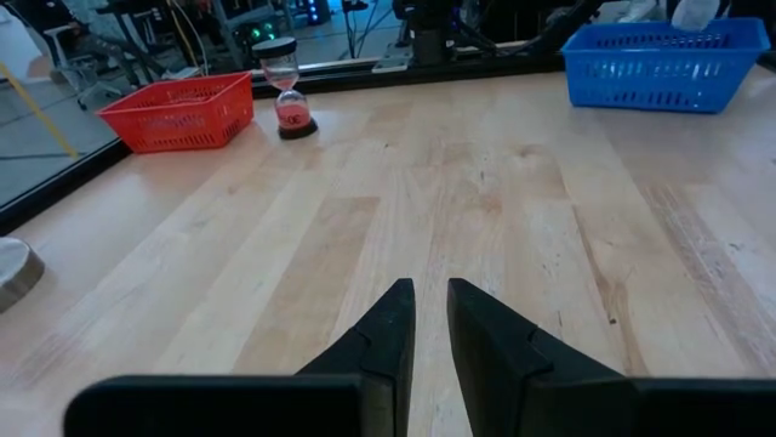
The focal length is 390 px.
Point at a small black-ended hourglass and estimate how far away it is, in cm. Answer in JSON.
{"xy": [273, 50], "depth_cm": 39.5}
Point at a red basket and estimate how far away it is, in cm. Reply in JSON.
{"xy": [187, 114], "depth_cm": 43.3}
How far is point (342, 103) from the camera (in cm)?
51.4
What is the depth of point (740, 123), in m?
0.325
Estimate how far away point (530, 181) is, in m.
0.301
